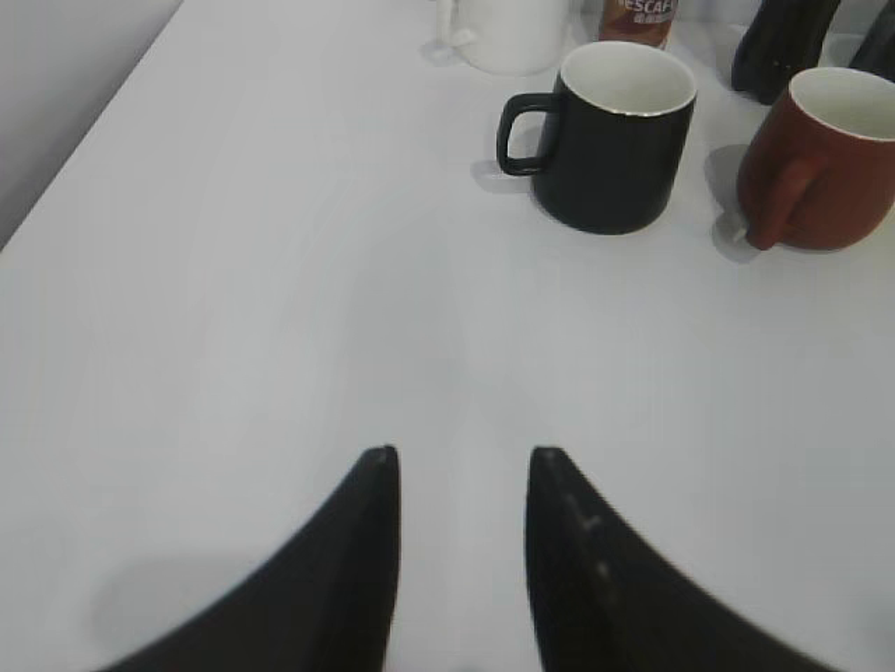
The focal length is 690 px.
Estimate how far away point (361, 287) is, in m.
0.39
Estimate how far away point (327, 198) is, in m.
0.45
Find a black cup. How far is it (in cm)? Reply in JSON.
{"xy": [616, 133], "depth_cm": 37.2}
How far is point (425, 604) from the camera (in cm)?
27.7
